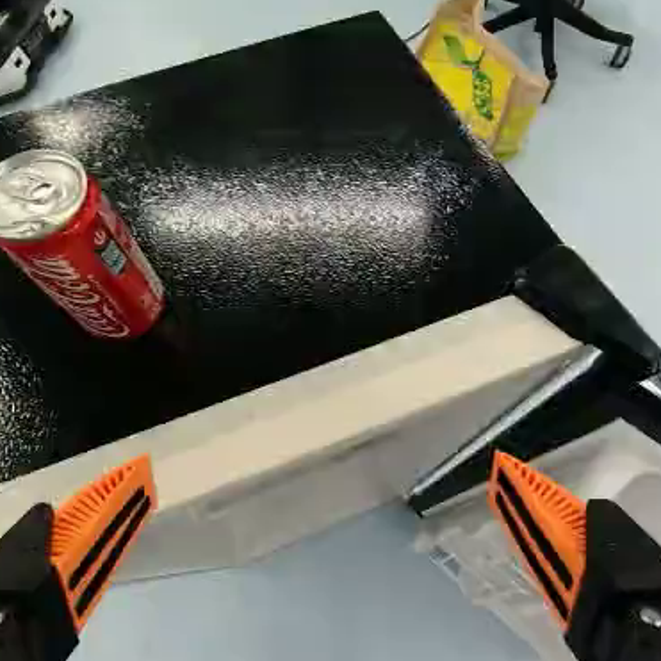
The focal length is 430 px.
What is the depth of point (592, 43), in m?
1.647
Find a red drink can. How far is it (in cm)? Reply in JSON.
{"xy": [79, 255], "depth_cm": 21.6}
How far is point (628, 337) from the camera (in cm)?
25.8
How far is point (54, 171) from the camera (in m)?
0.208
